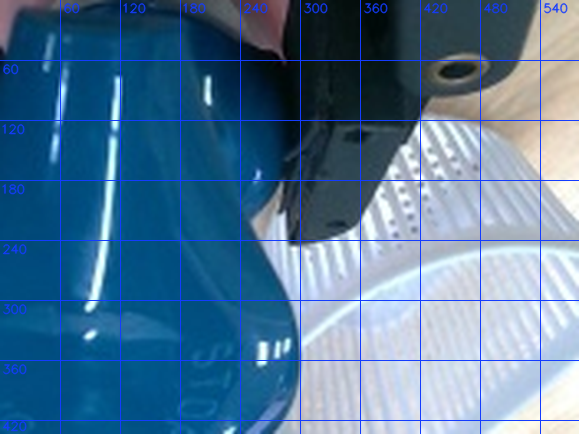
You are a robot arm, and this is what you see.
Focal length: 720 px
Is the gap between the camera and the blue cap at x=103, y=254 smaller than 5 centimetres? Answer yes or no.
no

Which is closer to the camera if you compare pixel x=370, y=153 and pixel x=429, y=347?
pixel x=370, y=153

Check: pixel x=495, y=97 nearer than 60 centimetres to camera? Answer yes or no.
yes

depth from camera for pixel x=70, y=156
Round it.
approximately 7 centimetres

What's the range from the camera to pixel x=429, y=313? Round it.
approximately 34 centimetres

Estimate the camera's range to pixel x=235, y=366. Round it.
approximately 8 centimetres

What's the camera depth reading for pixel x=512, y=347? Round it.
approximately 29 centimetres

